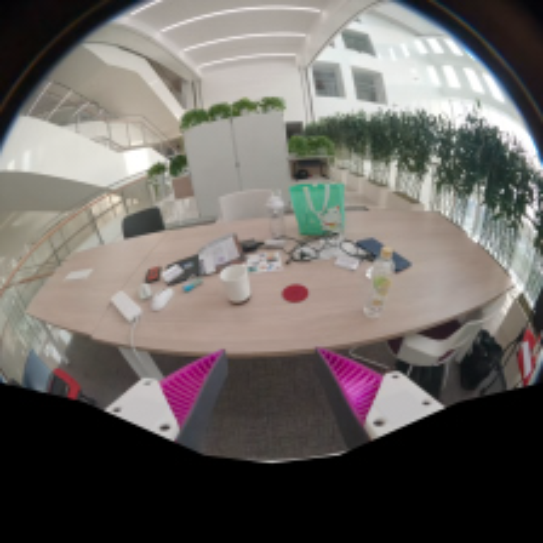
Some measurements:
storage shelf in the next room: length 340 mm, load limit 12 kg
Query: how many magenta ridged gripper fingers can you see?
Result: there are two magenta gripper fingers.
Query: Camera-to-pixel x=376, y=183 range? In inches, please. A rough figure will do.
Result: 139 inches.
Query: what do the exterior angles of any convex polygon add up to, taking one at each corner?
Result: they always add up to 360 degrees.
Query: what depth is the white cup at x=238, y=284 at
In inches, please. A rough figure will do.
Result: 26 inches.
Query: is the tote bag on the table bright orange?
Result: no, it's green
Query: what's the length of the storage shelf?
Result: 340 mm
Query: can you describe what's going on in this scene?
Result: a gripper with two ridged fingers faces a light wooden table in a bright, modern indoor space. the table is cluttered with cables, a mug, a bottle, a bag and other small items. there are tall green plants along the right side and a white cabinet behind the table.
